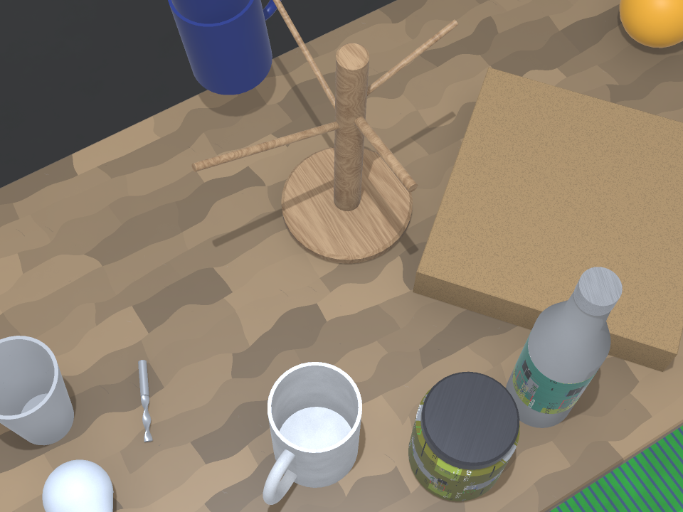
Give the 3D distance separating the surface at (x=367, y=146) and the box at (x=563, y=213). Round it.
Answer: approximately 0.21 m
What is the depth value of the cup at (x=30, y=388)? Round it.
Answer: approximately 0.90 m
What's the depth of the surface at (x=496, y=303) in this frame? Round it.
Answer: approximately 0.93 m
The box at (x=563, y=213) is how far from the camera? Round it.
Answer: approximately 0.95 m
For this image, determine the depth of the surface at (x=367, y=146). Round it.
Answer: approximately 1.04 m
